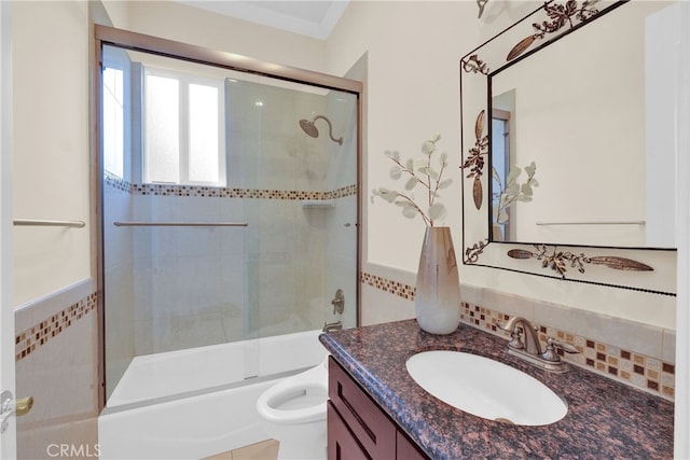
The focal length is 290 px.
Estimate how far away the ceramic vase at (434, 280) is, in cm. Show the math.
Endpoints: (437, 226), (437, 335)
Real size ≈ 37.4 cm
Size in the image = 335 - 226 = 109 px
Depth = focal length * real size / size in the image = 290 * 37.4 / 109 = 99.5 cm
